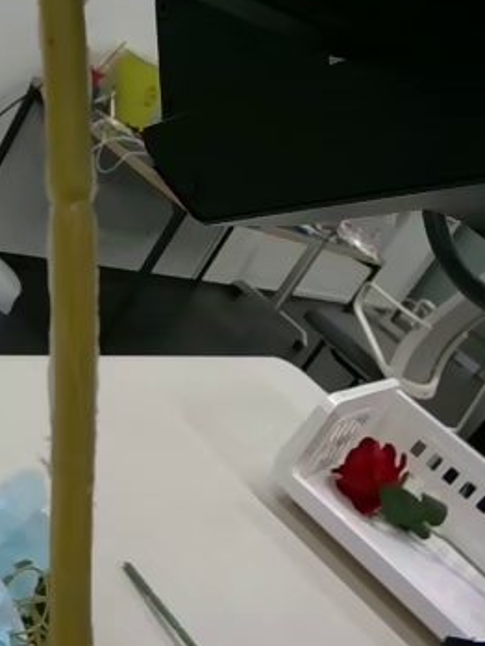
depth check: point (x=165, y=321) vs point (x=478, y=583), which is farther
Point (x=165, y=321)

Say which is more distant from the camera: point (x=410, y=589) or point (x=137, y=60).
Point (x=137, y=60)

What's the camera's distance to point (x=21, y=171)?
About 2.52 m

Does point (x=41, y=191) or point (x=326, y=628) sit farther from the camera?
Point (x=41, y=191)

